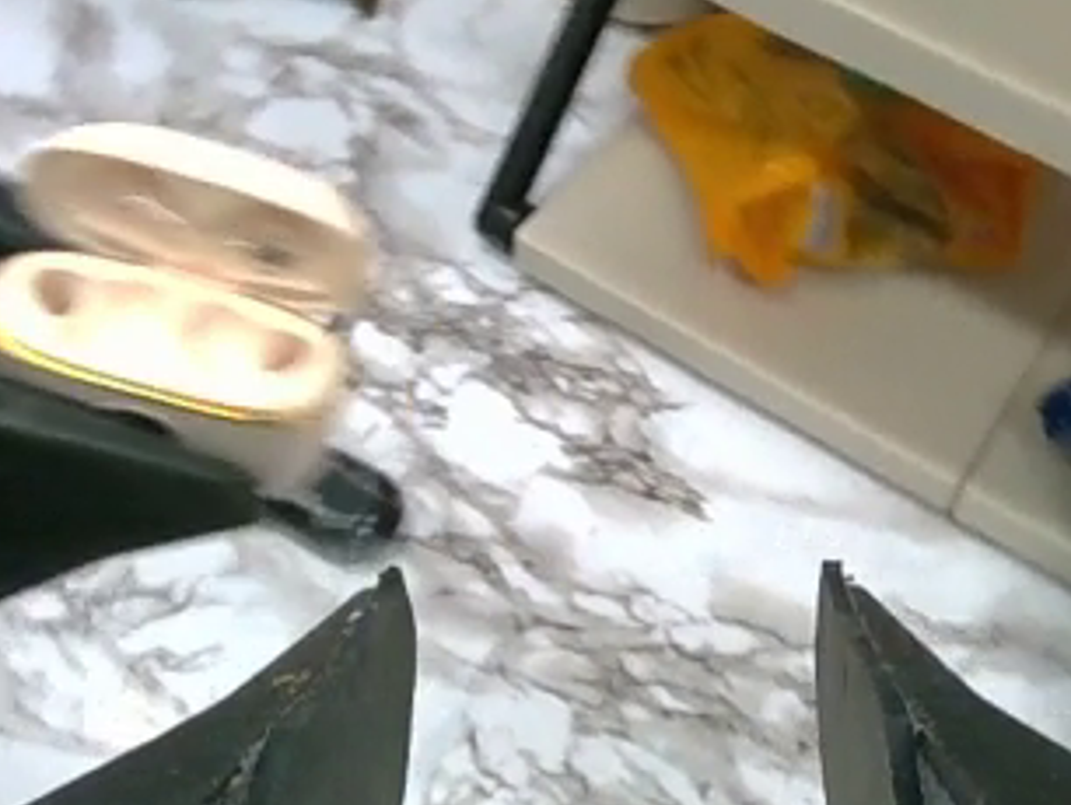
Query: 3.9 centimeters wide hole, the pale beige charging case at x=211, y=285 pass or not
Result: nope
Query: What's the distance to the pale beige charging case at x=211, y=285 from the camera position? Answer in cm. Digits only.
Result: 20.3
